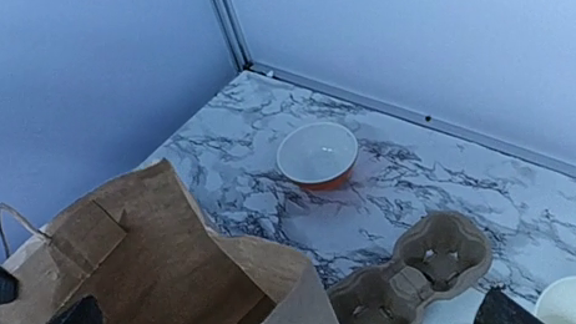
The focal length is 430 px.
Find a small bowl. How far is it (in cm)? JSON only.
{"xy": [317, 155], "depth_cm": 65.0}
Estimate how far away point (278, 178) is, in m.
0.665
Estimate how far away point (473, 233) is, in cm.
46.0
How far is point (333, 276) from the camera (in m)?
0.518
